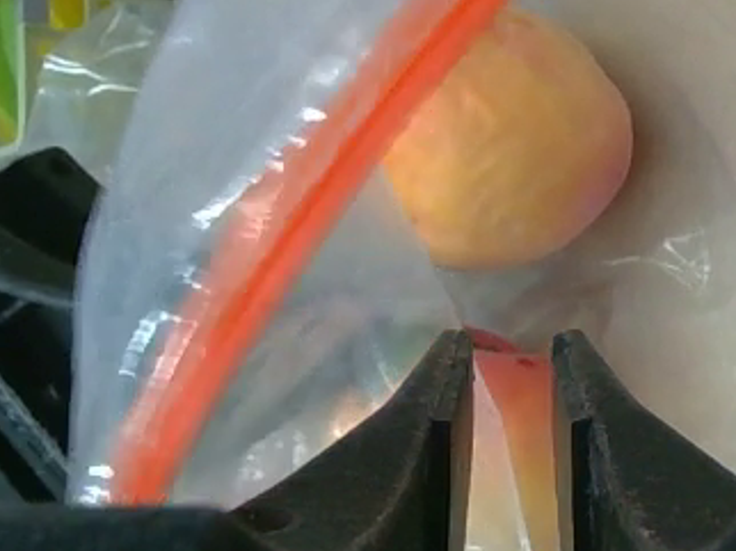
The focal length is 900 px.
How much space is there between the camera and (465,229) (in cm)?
22.2

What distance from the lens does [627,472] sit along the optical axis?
0.084 metres

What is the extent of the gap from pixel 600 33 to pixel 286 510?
8.06 inches

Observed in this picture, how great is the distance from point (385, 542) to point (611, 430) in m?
0.040

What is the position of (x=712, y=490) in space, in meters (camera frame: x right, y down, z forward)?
(0.031, 0.020, 0.078)

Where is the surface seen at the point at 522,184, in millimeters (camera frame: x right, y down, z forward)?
(37, -22, 215)

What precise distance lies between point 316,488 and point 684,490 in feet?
0.110

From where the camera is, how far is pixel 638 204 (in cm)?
23.9

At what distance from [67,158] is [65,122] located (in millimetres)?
189

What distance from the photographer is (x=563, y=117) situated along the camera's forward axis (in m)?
0.213

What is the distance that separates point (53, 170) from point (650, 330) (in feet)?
0.602

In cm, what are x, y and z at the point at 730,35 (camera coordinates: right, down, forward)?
(8.9, -6.0, 21.0)

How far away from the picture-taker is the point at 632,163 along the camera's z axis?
24.0 cm

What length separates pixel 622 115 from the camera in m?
0.223

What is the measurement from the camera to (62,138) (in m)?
0.479

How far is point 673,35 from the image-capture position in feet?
0.740

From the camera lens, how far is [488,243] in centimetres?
22.4
